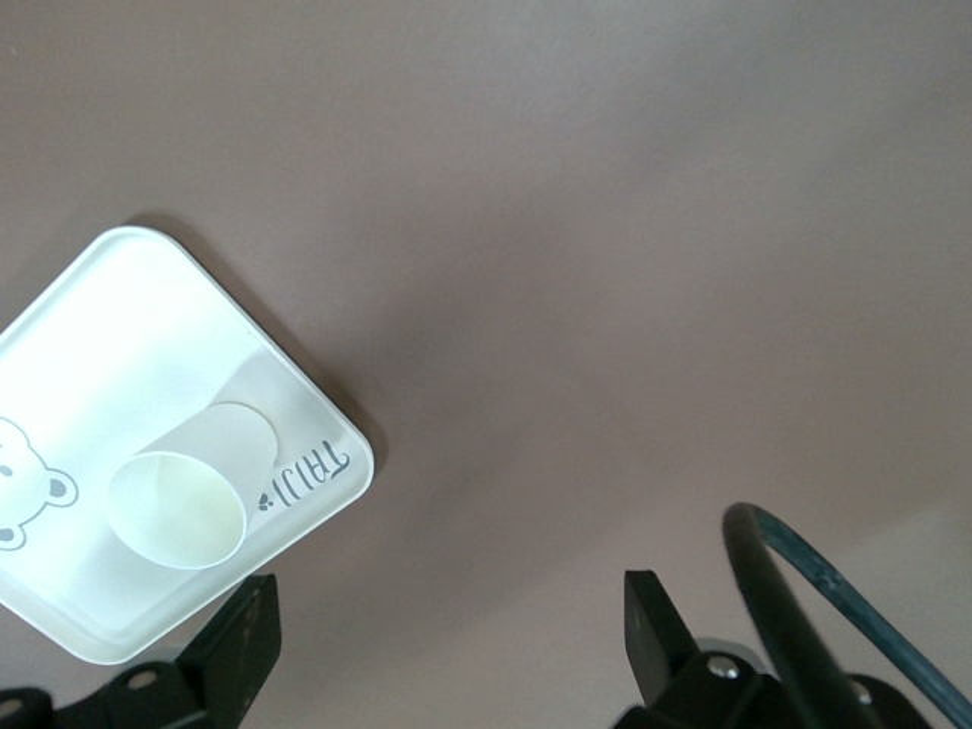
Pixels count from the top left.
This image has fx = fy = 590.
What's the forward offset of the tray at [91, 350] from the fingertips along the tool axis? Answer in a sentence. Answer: The along-axis distance from the fingertips to the tray at [91, 350] works out to 21.3 cm.
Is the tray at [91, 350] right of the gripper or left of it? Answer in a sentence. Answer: Horizontally, the tray at [91, 350] is offset from the gripper to the left.
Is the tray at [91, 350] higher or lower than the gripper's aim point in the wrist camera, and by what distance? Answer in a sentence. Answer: For the arm to point straight at the tray at [91, 350], its up/down shift in the gripper's own frame is 4.6 cm up.
